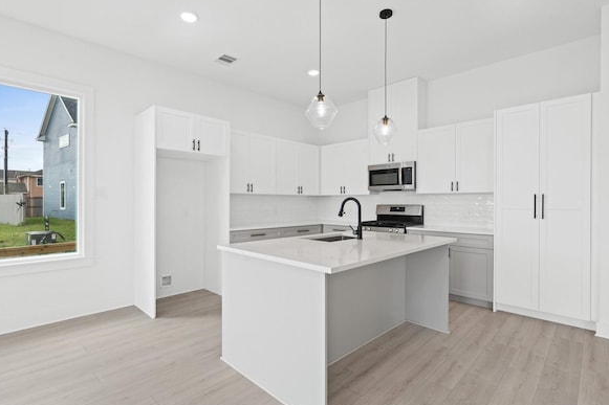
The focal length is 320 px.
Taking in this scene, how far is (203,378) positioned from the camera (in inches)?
89.5

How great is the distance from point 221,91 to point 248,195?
1.58 meters

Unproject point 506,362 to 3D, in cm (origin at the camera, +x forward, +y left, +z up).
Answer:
(256, -154, -123)

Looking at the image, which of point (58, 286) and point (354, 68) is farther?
point (354, 68)

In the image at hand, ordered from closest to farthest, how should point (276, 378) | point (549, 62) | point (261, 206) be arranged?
point (276, 378) → point (549, 62) → point (261, 206)

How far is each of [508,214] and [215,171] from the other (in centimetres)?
353

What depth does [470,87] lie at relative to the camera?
4.43 meters

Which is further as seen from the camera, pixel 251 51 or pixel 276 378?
pixel 251 51

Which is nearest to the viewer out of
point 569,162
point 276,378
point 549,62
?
point 276,378

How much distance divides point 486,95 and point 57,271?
545 cm

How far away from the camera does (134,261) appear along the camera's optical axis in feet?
12.4

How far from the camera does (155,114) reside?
342 cm

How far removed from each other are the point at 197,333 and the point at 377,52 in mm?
3634

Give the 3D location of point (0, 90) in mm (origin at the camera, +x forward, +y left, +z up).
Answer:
(3030, 2949, 1088)

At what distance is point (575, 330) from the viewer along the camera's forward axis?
3222mm

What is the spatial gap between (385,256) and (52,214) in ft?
11.3

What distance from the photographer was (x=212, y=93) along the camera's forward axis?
4.59 metres

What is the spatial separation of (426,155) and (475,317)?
213 centimetres

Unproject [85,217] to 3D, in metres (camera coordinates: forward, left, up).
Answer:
(3.44, 2.38, -0.16)

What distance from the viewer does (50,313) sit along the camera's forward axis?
3.20 meters

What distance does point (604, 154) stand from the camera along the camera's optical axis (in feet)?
10.0

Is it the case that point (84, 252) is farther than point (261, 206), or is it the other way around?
point (261, 206)

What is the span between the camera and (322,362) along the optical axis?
1819mm
